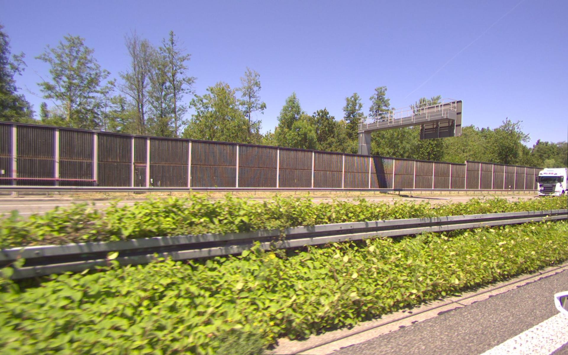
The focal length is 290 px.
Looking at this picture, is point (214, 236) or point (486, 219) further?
point (486, 219)

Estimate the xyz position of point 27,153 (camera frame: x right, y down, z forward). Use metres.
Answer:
(-15.76, -1.56, 17.77)

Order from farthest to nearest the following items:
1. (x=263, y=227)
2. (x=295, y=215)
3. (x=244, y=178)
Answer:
(x=244, y=178) → (x=295, y=215) → (x=263, y=227)

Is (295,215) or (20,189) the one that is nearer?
(295,215)

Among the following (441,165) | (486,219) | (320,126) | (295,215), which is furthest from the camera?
(320,126)

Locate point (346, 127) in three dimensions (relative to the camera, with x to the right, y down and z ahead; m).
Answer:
(12.14, -10.11, 58.56)

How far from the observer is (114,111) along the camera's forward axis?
2503 centimetres

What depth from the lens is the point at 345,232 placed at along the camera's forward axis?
15.8 feet

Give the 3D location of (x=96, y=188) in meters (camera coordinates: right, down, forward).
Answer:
(-12.03, 0.51, 18.47)

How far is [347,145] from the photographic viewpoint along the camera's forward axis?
5376 cm

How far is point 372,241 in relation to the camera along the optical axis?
186 inches

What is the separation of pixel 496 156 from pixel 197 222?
6469 cm

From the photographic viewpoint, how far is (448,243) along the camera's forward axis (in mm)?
5503

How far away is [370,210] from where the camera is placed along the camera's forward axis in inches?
207

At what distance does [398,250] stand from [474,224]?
3.37m

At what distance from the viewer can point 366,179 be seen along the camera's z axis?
109ft

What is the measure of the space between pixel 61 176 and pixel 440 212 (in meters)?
21.6

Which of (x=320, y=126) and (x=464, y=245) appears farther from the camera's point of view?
(x=320, y=126)

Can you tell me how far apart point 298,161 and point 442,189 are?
80.2ft

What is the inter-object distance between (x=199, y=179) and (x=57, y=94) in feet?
46.3

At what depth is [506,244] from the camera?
5.44 metres

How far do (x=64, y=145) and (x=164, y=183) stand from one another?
658cm

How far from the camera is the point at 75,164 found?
19.0 metres
